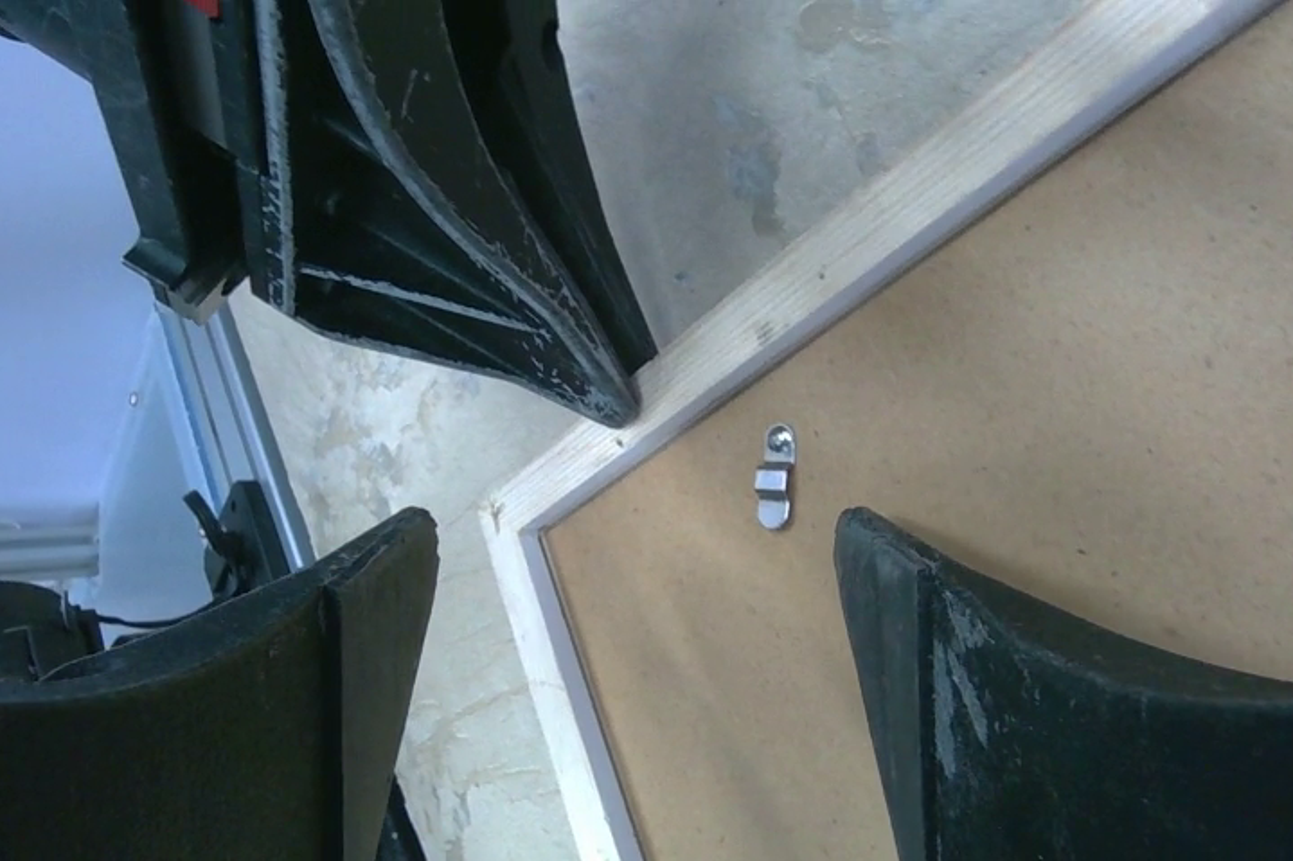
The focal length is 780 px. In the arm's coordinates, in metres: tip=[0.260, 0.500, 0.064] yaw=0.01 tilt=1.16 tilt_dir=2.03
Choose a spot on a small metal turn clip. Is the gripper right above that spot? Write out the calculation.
Small metal turn clip: pixel (774, 480)
Spot straight below the gripper: (752, 520)
Offset right in the image ≈ 0.008 m
Offset up in the image ≈ 0.009 m
Image right, in the arm's axes = (cos(yaw), sin(yaw)) = (cos(0.01), sin(0.01)) = (1.000, 0.010)
Image up, in the arm's axes = (-sin(yaw), cos(yaw)) = (-0.010, 1.000)
Move = offset right × image right + offset up × image up = 0.008 × (1.000, 0.010) + 0.009 × (-0.010, 1.000) = (0.008, 0.009) m
New position = tip + move = (0.260, 0.500) + (0.008, 0.009) = (0.268, 0.509) m
Length of the move = √(0.008² + 0.009²) = 0.012 m
Lined up (within 0.02 m)? 0.012 < 0.02, so yes
